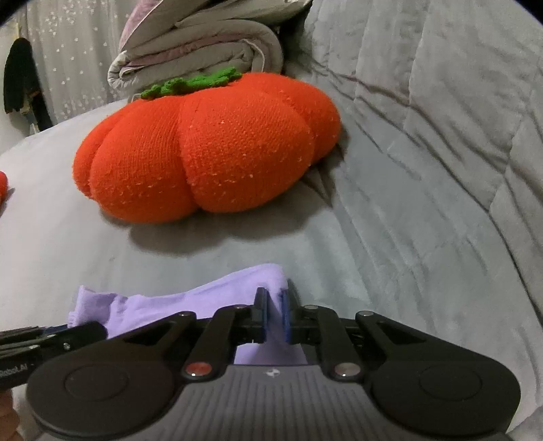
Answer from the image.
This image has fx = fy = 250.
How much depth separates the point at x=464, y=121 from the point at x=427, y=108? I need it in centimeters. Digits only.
4.1

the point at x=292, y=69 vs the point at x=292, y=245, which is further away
point at x=292, y=69

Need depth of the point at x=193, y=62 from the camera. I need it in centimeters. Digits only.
54.6

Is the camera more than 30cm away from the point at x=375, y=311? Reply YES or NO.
NO

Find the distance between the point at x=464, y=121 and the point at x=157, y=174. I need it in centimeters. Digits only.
25.5

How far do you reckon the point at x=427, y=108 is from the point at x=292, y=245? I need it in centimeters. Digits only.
18.2

